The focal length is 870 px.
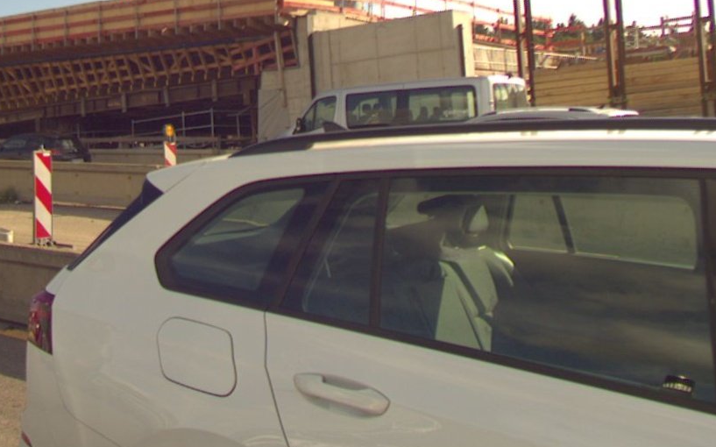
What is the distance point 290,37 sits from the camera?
28.0m

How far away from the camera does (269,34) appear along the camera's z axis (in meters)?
28.6

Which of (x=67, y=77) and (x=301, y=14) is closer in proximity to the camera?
(x=301, y=14)

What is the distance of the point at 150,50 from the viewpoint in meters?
31.3

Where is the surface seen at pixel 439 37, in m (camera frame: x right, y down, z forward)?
(2.31, -5.23, 26.00)

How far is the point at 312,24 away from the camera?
1092 inches

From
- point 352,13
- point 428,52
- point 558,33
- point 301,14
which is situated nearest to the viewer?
point 428,52

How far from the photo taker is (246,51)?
93.8 feet

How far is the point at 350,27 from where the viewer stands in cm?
2929

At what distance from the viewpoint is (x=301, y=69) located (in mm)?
27837

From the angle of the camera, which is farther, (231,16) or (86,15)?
(86,15)

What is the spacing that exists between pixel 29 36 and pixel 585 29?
23694 mm

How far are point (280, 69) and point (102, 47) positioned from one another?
779 centimetres

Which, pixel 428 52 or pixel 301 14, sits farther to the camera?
pixel 301 14

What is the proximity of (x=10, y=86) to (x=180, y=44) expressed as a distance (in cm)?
1023

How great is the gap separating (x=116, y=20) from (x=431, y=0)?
12.2m

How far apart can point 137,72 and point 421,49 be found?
13.8 meters

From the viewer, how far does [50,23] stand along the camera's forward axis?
31.6 metres

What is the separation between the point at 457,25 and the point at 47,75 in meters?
19.5

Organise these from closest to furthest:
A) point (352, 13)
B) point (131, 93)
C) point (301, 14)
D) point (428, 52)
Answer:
point (428, 52) < point (301, 14) < point (352, 13) < point (131, 93)

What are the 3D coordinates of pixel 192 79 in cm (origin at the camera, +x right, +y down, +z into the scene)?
(-598, -509, 3148)

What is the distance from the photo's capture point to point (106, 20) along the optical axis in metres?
30.3

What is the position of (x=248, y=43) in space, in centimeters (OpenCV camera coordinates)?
(-364, -594, 2943)
